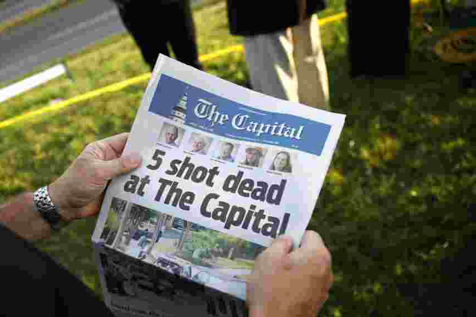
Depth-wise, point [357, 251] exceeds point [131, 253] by 1.8 feet.
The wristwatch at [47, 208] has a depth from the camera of 3.6 feet.
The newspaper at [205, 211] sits 3.3 feet from the camera.
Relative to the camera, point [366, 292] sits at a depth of 4.8 feet.
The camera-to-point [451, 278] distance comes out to 4.7 feet.
